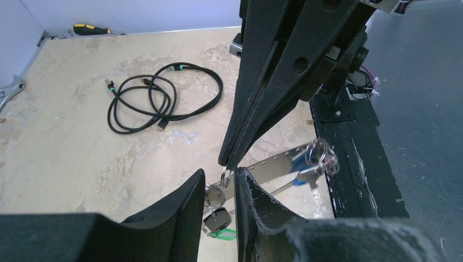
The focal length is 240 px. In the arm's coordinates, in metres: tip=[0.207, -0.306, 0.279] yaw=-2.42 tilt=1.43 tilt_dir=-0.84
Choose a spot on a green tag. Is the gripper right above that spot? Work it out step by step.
Green tag: at (230, 237)
Where the gripper would land: (245, 241)
Error right in the image: about -0.022 m
Error up in the image: about 0.006 m
Image right, in the arm's axes = (cos(yaw), sin(yaw)) = (cos(-2.42), sin(-2.42)) = (-0.751, -0.661)
Image up, in the arm's axes = (-sin(yaw), cos(yaw)) = (0.661, -0.751)
Move = error right * image right + error up * image up = -0.022 * (-0.751, -0.661) + 0.006 * (0.661, -0.751) = (0.020, 0.010) m
Target = tip + move = (0.207, -0.306) + (0.020, 0.010) = (0.227, -0.296) m
Distance to move = sqrt(0.020^2 + 0.010^2) = 0.022 m
Lined up (within 0.02 m)? 0.022 >= 0.02, so no
